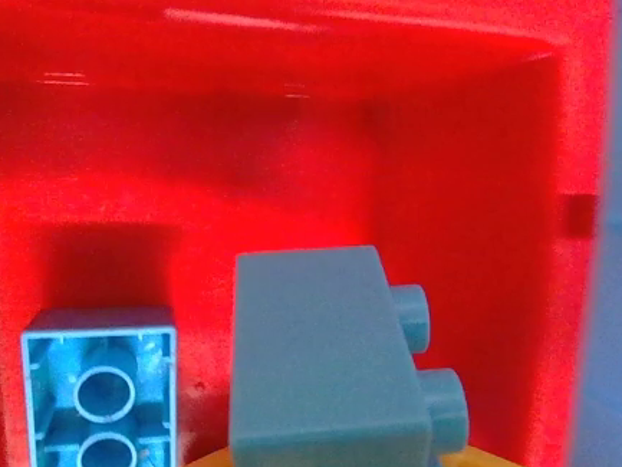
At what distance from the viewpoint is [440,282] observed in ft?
0.388

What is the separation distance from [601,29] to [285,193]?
0.283 ft

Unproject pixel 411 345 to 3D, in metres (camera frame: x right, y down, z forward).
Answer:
(0.014, 0.015, 0.074)

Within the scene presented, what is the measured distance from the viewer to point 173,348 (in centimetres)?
12.9

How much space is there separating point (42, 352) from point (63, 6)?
8.1 cm

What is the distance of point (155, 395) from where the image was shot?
5.48 inches

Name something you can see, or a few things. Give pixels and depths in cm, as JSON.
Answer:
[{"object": "blue brick", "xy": [326, 382], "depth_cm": 5.8}]

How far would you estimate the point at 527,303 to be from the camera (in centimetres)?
9.1

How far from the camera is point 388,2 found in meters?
0.074

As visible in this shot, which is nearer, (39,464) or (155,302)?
(39,464)

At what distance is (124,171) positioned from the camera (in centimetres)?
13.9

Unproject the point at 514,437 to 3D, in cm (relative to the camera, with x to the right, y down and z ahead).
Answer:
(3.5, 3.5, 9.3)

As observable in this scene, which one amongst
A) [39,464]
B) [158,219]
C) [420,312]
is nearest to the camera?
[420,312]

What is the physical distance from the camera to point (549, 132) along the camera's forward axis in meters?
0.085

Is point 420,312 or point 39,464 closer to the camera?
point 420,312

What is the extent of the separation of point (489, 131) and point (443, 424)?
0.057 meters

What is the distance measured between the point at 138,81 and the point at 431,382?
0.100 m

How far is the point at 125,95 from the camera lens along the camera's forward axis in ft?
0.449
